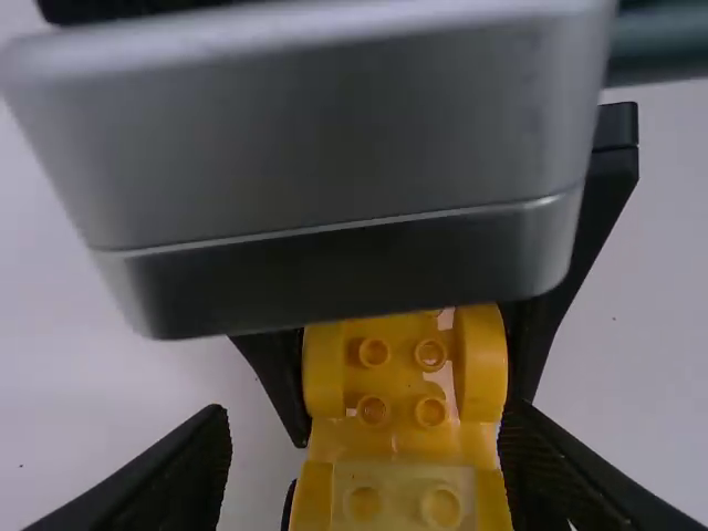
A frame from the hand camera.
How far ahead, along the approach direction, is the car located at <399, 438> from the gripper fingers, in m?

0.012m

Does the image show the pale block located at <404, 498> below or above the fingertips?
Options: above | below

below

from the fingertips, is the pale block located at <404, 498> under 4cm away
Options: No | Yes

Yes

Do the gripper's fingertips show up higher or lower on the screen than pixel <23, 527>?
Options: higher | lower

higher

